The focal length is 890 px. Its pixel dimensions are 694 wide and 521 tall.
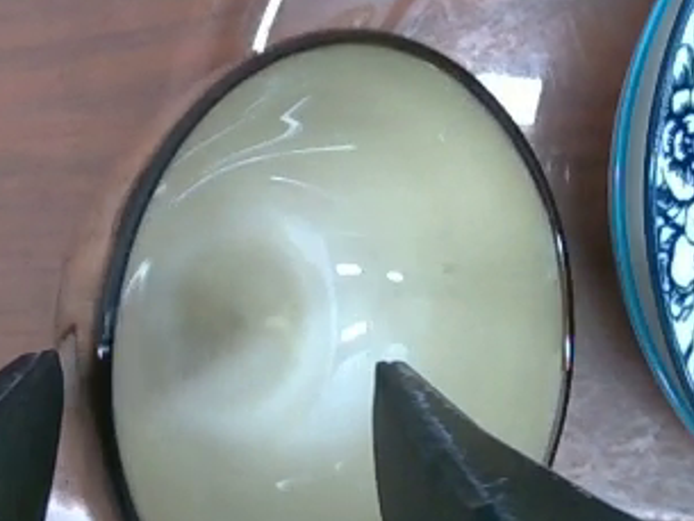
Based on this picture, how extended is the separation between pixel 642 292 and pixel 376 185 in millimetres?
66

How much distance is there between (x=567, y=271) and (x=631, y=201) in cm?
2.3

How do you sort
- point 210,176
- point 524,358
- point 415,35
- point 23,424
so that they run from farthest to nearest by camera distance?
1. point 415,35
2. point 524,358
3. point 210,176
4. point 23,424

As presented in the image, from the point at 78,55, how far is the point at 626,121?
5.90 inches

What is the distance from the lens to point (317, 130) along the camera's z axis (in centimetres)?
18.7

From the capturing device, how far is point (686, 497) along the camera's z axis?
26.0 centimetres

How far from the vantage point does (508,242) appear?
0.681ft

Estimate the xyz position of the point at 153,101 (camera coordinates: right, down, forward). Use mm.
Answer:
(-56, -46, 251)

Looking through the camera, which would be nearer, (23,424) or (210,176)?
(23,424)

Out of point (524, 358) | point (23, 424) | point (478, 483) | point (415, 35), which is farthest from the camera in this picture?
point (415, 35)

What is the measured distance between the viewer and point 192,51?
24.9cm

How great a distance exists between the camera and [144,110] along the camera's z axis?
0.25m

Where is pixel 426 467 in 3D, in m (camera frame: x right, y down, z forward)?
(0.009, 0.023, 0.102)

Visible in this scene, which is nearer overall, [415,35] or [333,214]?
[333,214]

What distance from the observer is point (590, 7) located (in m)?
0.25

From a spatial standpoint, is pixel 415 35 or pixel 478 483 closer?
pixel 478 483

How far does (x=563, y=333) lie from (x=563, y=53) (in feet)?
0.27

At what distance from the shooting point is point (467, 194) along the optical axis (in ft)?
0.66

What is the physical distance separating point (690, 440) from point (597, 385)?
3.0 cm

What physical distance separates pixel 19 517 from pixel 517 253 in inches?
5.07

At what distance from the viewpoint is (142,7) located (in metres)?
0.25

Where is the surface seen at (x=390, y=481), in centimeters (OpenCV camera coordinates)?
(0.6, 3.1, 12.8)

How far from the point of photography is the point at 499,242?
8.15 inches
